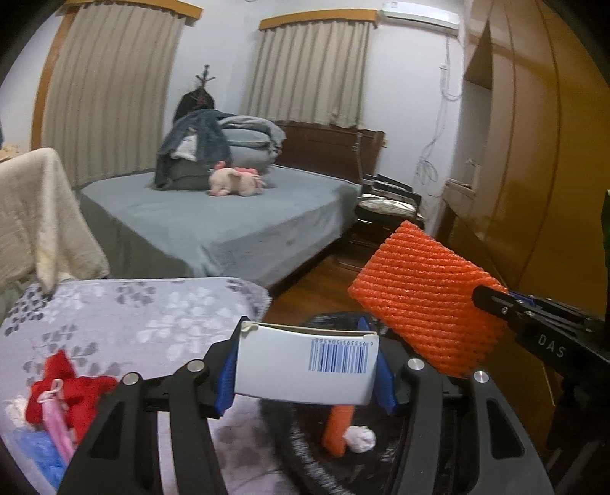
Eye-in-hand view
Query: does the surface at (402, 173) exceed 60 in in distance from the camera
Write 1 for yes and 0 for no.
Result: 1
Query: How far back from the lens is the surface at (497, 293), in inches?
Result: 5.2 in.
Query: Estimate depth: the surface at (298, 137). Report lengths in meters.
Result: 2.343 m.
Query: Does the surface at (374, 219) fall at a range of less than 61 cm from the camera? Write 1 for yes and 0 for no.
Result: 0
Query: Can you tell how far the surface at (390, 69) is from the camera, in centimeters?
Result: 170.0 cm.
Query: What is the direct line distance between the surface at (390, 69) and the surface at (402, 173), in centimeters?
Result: 118.0 cm.
